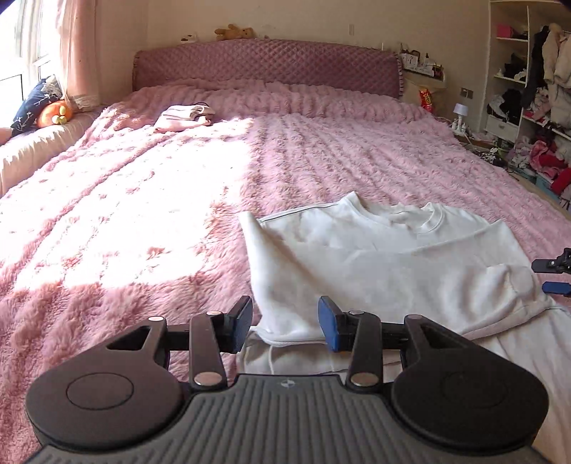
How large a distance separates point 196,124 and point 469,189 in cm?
110.6

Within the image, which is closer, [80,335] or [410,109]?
[80,335]

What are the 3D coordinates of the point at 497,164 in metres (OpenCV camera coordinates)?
(1.192, -0.417, 1.110)

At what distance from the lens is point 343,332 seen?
9.7cm

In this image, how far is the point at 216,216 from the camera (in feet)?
1.449

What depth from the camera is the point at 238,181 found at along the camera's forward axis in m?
0.576

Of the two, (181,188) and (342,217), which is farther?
(181,188)

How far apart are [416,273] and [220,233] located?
0.293 metres

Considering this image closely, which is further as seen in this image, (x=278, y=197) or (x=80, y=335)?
(x=278, y=197)

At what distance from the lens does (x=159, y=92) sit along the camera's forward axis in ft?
4.478

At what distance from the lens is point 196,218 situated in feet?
1.423

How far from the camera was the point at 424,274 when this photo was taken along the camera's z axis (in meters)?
0.338

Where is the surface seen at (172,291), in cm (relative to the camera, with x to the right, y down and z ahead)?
(-13.7, 6.4, 29.8)

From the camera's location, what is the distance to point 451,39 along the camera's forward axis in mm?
1616

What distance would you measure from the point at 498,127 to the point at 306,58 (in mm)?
2071

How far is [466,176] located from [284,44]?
162.5cm

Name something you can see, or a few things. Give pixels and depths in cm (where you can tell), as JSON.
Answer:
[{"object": "pink fluffy blanket", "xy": [142, 214], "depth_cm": 43.9}, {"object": "quilted headboard", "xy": [267, 64], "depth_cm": 163.5}, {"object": "white sweatshirt", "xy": [392, 257], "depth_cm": 36.7}, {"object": "orange plush", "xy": [53, 112]}]

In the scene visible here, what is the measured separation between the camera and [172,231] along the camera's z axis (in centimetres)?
39.9
